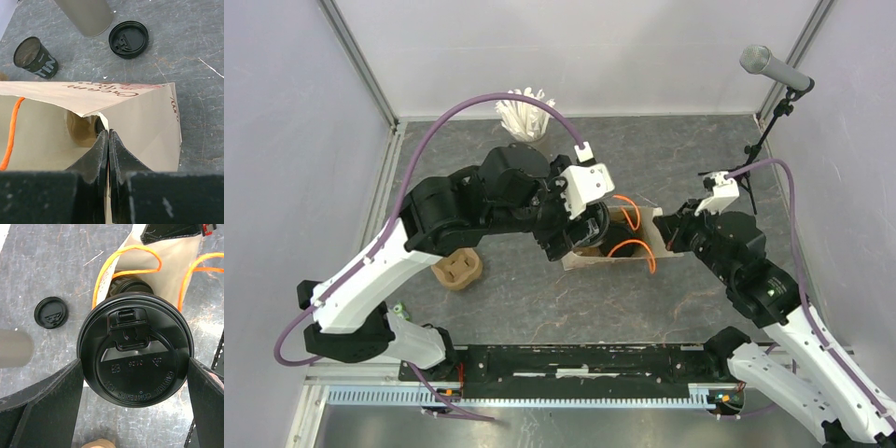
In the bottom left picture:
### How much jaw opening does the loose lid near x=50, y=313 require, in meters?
0.096 m.

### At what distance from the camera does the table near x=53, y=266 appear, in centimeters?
59.0 cm.

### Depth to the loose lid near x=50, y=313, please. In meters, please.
0.560 m.

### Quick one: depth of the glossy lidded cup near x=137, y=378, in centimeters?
14.7 cm.

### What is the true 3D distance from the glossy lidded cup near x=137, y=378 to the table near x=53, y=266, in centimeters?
56.0 cm.

